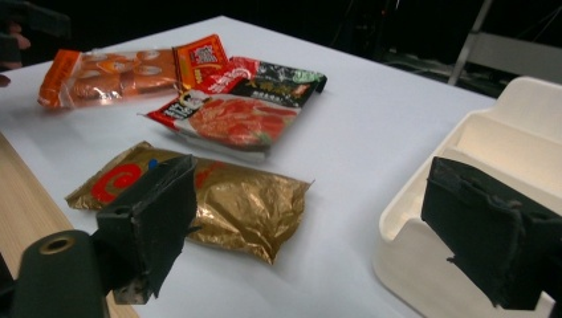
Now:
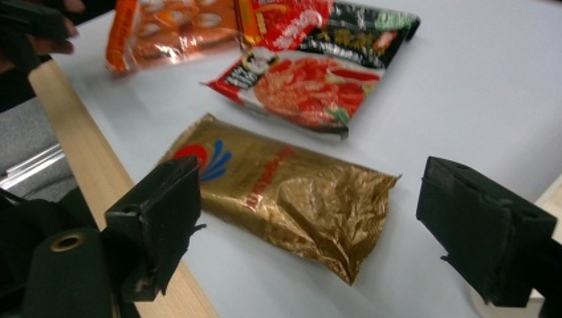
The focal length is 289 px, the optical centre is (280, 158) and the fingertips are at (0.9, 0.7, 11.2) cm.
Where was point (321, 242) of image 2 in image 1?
[246, 233]
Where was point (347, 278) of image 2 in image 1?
[269, 259]
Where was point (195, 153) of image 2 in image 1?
[129, 170]
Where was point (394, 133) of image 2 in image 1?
[308, 155]
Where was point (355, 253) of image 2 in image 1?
[277, 242]
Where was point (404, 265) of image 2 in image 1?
[321, 255]
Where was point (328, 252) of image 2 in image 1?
[252, 240]
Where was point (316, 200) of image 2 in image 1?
[242, 201]
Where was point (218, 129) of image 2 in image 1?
[153, 151]
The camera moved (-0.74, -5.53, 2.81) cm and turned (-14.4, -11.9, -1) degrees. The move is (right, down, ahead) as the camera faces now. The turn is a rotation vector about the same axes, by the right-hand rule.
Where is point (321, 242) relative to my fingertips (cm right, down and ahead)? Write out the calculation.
Same point in image 1: (246, 233)
Lens distortion: small
Corrected for the turn = (246, 233) rotated by (14.4, 11.9, 1) degrees = (306, 158)
Disparity in y = 158 − 242 = -84 px
Pixels from centre = 158 − 158 = 0 px
Depth = (focal length × move down − pixels from centre × move ahead) / disparity = (289 × (-5.53) − 0 × 2.81) / (-84) = (-1598.17 − 0) / (-84) = -1598.17 / (-84) = 19.0 cm
Right of the camera = (x − centre x) × depth / focal length = (321 − 280) × 19.0 / 289 = 2.7 cm
Down from the camera = (y − centre y) × depth / focal length = (242 − 158) × 19.0 / 289 = 5.5 cm
From the fingertips = (right, down, depth) − fingertips = (2.7, 5.5, 19.0) − (0.9, 0.7, 11.2) = (1.8, 4.8, 7.8) cm
Between the fingers? no
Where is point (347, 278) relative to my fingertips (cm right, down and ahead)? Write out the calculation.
Same point in image 1: (269, 259)
Lens distortion: small
Corrected for the turn = (269, 259) rotated by (14.4, 11.9, 1) degrees = (328, 183)
Disparity in y = 183 − 278 = -95 px
Pixels from centre = 183 − 158 = 25 px
Depth = (focal length × move down − pixels from centre × move ahead) / disparity = (289 × (-5.53) − 25 × 2.81) / (-95) = (-1598.17 − 70.25) / (-95) = -1668.42 / (-95) = 17.6 cm
Right of the camera = (x − centre x) × depth / focal length = (347 − 280) × 17.6 / 289 = 4.1 cm
Down from the camera = (y − centre y) × depth / focal length = (278 − 158) × 17.6 / 289 = 7.3 cm
From the fingertips = (right, down, depth) − fingertips = (4.1, 7.3, 17.6) − (0.9, 0.7, 11.2) = (3.2, 6.6, 6.4) cm
Between the fingers? no
